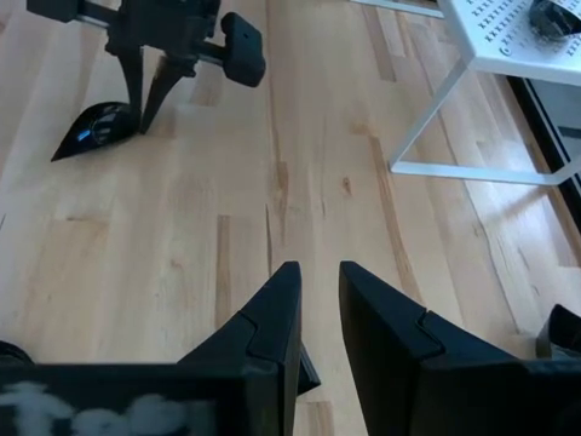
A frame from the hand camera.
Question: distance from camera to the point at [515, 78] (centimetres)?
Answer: Around 55.1 centimetres.

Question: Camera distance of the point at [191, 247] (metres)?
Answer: 0.329 metres from the camera.

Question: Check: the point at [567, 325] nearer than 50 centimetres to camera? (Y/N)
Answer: Y

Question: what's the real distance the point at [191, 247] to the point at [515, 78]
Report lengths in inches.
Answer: Approximately 20.1 inches.

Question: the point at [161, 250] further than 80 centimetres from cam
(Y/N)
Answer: N

